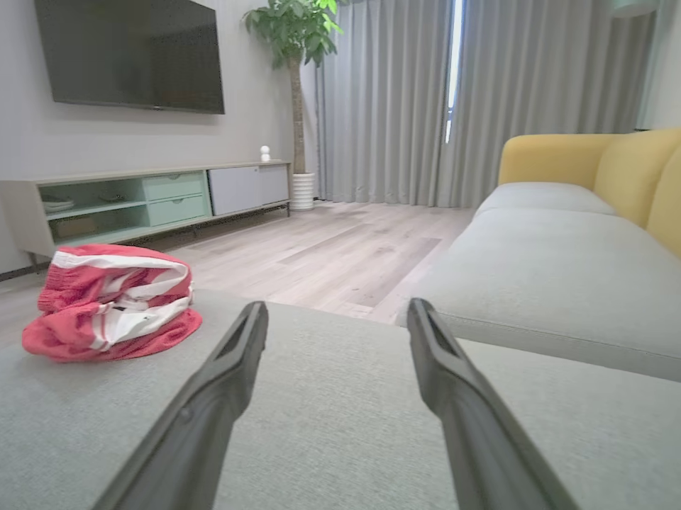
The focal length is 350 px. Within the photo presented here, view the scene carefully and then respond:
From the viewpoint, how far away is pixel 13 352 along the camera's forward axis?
416 millimetres

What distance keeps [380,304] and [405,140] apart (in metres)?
2.760

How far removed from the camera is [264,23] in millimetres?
3045

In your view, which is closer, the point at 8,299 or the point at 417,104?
the point at 8,299

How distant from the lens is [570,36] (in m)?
2.943

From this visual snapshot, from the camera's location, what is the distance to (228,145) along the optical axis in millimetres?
3022

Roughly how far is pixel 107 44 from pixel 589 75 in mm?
3505

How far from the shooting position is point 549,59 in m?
3.042

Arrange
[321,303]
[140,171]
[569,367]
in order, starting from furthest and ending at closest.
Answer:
1. [140,171]
2. [321,303]
3. [569,367]

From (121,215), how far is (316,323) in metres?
2.169

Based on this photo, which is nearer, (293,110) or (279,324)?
(279,324)

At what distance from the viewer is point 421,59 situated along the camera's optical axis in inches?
137.88

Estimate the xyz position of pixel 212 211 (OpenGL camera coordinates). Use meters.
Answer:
(-0.904, 0.306, -2.470)

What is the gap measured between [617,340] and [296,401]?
1.548ft

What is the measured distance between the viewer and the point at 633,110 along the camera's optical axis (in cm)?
286.7

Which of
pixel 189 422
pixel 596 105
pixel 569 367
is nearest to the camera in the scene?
pixel 189 422

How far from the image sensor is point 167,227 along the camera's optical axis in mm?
2155

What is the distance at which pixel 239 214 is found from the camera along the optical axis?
334.9cm

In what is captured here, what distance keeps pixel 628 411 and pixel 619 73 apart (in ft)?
11.832

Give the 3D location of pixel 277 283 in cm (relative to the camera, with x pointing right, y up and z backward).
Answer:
(-30.1, -13.8, -165.6)

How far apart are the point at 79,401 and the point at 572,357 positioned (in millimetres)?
617

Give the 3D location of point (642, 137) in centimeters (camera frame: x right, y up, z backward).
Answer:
(133.8, 52.1, -157.3)

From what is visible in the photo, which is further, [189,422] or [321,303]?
[321,303]
